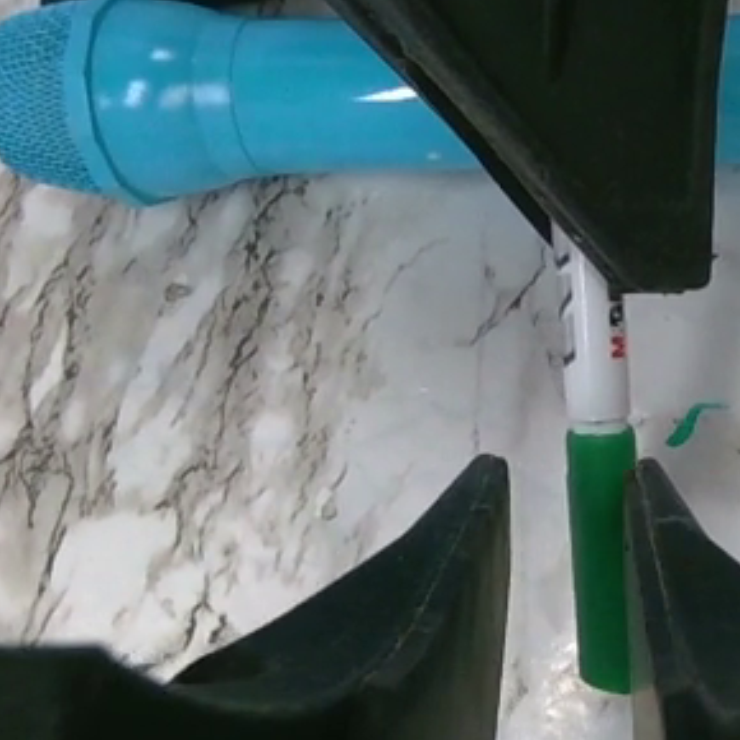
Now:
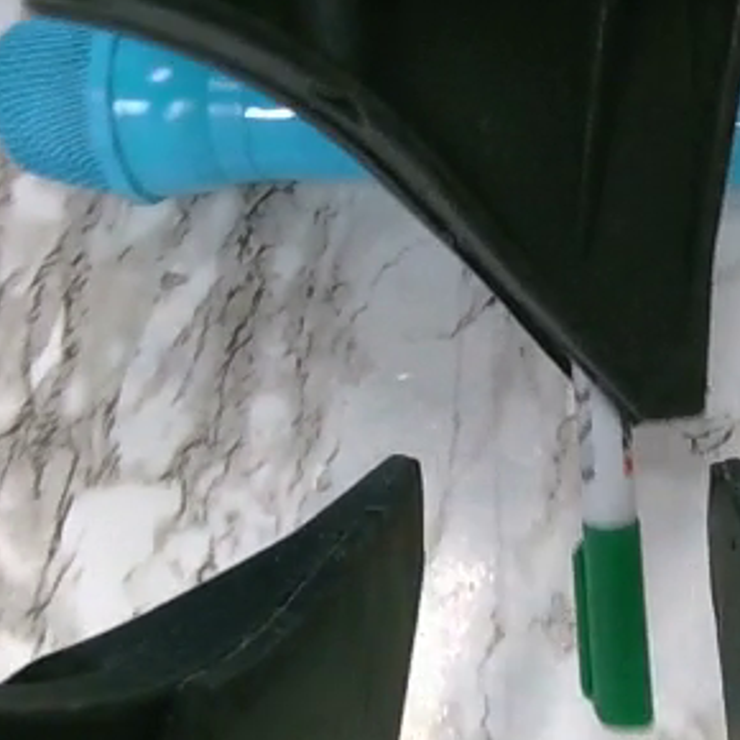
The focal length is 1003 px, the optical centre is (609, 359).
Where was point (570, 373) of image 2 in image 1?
moved
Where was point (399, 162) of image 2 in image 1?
moved
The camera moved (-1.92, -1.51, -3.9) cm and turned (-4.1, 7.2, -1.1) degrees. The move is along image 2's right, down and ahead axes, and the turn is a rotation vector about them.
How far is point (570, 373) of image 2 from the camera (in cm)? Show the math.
Match in image 1: it moved, so can't triangulate
Depth ≈ 18.1 cm
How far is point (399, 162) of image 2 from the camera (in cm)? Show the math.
Match in image 1: it moved, so can't triangulate
Depth ≈ 14.1 cm
